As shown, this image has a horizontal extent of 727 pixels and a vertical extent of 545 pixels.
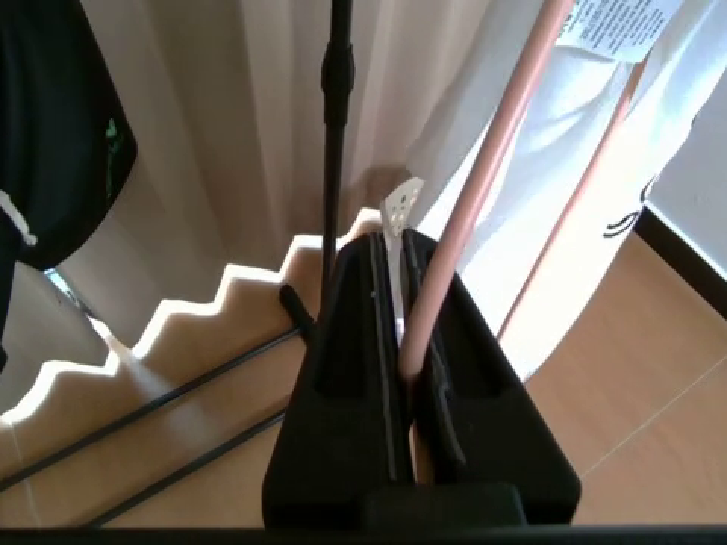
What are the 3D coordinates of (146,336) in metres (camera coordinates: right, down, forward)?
(-0.534, 0.157, 1.207)

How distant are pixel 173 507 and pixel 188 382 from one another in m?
0.272

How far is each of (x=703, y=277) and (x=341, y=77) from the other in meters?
1.309

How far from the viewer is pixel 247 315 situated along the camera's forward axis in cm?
127.5

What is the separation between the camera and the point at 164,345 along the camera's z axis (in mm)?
1209

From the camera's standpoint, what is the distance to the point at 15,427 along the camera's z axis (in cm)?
107.7

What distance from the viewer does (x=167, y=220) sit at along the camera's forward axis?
2.966ft

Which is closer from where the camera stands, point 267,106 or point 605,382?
point 267,106

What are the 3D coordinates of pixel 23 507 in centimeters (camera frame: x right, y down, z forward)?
(-69.8, 48.4, 99.9)

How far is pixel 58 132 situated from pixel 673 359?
4.696ft

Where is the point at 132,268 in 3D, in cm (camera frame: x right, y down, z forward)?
(-48.0, -0.9, 101.9)

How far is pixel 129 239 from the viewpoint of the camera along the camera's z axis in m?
0.963

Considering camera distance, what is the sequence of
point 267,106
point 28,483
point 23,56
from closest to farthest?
point 23,56 < point 267,106 < point 28,483

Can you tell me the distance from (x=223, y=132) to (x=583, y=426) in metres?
1.038

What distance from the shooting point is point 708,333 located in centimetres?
135.9

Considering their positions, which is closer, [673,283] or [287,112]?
[287,112]

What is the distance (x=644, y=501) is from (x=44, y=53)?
132.0cm

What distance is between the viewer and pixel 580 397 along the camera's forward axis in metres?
1.233

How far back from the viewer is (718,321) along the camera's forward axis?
1.384 metres

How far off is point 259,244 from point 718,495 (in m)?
1.182

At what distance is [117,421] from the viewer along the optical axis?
43.23 inches

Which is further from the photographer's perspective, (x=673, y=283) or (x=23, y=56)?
(x=673, y=283)

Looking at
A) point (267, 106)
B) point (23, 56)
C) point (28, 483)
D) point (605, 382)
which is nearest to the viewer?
point (23, 56)
